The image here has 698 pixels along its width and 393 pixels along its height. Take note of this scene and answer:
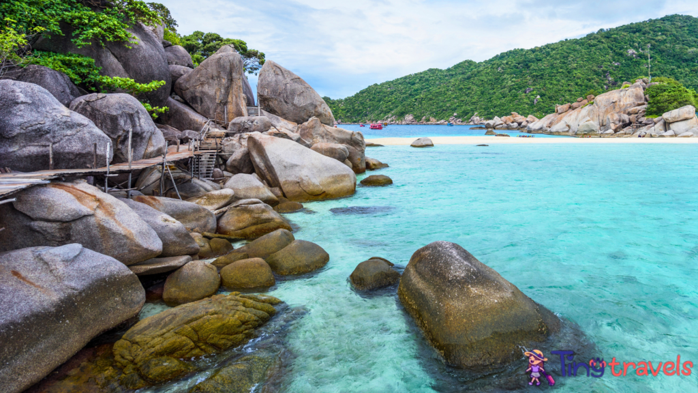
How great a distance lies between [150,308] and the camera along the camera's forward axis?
548cm

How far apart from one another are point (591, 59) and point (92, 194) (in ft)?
287

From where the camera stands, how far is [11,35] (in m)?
9.56

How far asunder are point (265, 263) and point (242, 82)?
71.5 ft

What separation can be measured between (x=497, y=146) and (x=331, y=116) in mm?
16984

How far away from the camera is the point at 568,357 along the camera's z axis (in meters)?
4.30

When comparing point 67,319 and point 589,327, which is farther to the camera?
point 589,327

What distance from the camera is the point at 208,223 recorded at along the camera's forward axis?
842 centimetres

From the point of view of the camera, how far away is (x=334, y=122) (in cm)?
3306

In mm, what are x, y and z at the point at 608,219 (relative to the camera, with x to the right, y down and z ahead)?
(7417, 653, 10414)

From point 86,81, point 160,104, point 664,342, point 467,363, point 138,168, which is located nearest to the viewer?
point 467,363

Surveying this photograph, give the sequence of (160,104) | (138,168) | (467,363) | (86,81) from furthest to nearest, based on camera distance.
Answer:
(160,104), (86,81), (138,168), (467,363)

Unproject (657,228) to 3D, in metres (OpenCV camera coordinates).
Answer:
(8.15, 0.84, 9.62)

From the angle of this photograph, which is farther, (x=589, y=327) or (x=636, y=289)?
(x=636, y=289)

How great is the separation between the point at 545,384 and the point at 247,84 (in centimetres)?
2943

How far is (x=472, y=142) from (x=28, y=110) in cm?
3927

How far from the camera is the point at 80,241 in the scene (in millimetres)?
5328

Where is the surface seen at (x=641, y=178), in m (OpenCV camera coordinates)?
(13.38, -0.83, 16.69)

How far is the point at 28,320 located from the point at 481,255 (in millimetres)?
7476

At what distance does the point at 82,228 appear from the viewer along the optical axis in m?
5.38

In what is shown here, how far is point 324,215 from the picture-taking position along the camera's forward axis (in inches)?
430

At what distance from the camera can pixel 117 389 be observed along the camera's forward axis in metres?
3.82

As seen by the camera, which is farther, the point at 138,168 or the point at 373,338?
the point at 138,168
